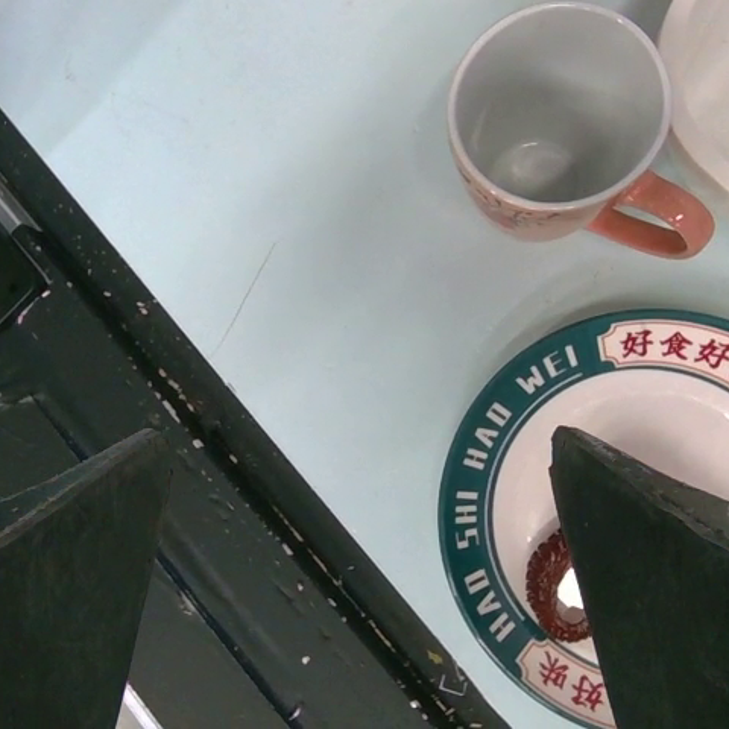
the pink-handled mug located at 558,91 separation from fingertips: 215 millimetres
